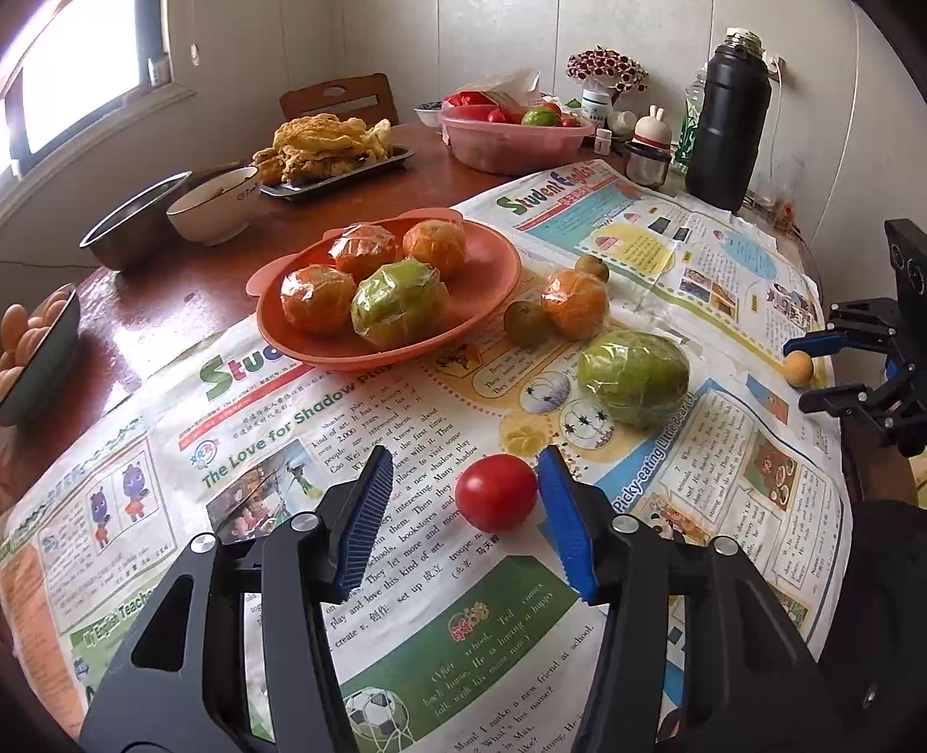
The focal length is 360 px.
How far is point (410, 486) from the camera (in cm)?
13.8
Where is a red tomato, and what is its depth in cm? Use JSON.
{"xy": [497, 490], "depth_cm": 11.4}
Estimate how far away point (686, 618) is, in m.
0.056
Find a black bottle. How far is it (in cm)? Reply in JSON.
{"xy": [716, 179], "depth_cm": 36.1}
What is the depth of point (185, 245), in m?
0.311
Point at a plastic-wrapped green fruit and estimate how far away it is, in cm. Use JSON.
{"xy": [638, 372], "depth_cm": 13.4}
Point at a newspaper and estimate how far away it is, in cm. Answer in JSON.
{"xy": [464, 642], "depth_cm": 9.6}
